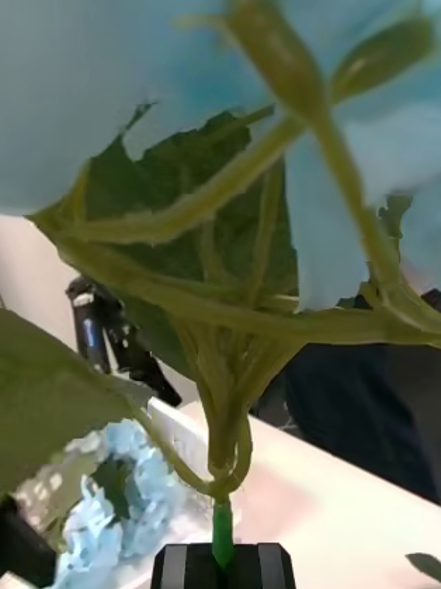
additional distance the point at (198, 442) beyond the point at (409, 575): 16.4 cm
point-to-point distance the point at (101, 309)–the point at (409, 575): 74.0 cm
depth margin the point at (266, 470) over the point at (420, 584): 26.6 cm
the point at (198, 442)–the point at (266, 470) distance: 14.5 cm
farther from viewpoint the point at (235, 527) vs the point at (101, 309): The point at (101, 309)
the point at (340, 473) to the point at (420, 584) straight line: 21.4 cm
